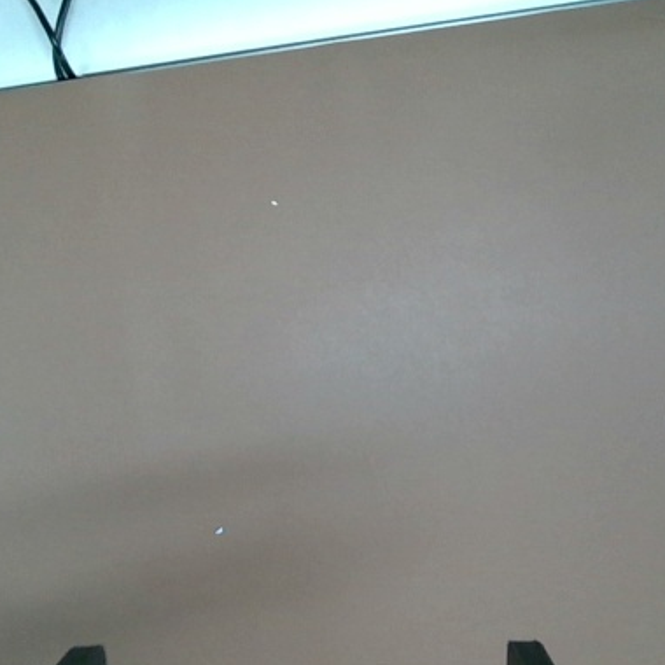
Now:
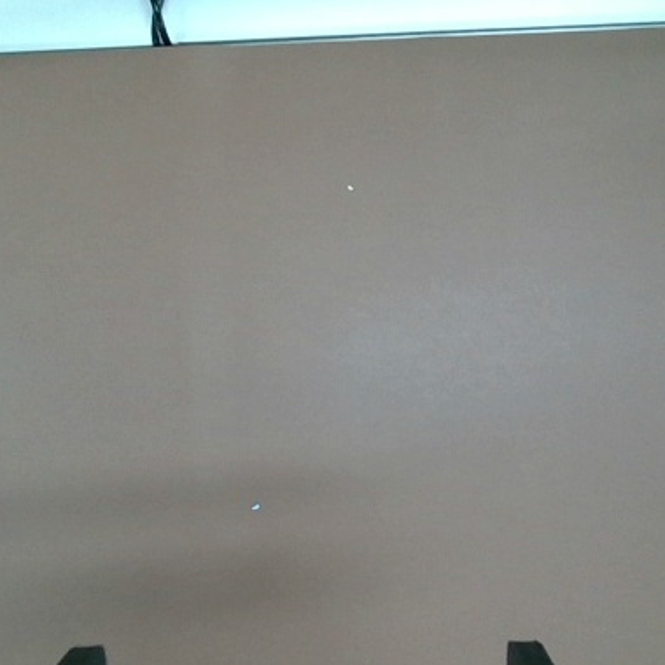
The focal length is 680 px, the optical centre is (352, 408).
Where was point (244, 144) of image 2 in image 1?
[162, 170]
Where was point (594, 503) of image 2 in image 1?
[548, 483]
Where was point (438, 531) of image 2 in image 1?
[401, 529]
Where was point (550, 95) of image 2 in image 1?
[460, 88]
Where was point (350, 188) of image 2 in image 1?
[274, 202]
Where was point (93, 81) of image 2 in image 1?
[1, 122]
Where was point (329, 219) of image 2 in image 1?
[257, 236]
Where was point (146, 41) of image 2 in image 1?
[49, 76]
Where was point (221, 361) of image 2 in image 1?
[166, 389]
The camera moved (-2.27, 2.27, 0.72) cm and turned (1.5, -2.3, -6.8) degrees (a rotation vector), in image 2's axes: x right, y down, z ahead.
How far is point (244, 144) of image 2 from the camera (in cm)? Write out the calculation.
Match in image 1: (162, 170)
Lens distortion: small
Without the rotation = (162, 170) rotated by (-1.5, 2.3, 6.8) degrees = (220, 173)
Disparity in y = 173 - 144 = 29 px
Pixels from centre = 173 - 408 = -235 px
Depth = (focal length · move down - pixels from centre · move ahead) / disparity = (680 · 2.27 - (-235) · 0.72) / 29 = (1543.6 - (-169.2)) / 29 = 1712.8 / 29 = 59.1 cm
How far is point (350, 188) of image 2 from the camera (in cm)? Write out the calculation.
Match in image 1: (274, 202)
Lens distortion: small
Without the rotation = (274, 202) rotated by (-1.5, 2.3, 6.8) degrees = (326, 216)
Disparity in y = 216 - 188 = 28 px
Pixels from centre = 216 - 408 = -192 px
Depth = (focal length · move down - pixels from centre · move ahead) / disparity = (680 · 2.27 - (-192) · 0.72) / 28 = (1543.6 - (-138.24)) / 28 = 1681.84 / 28 = 60.1 cm
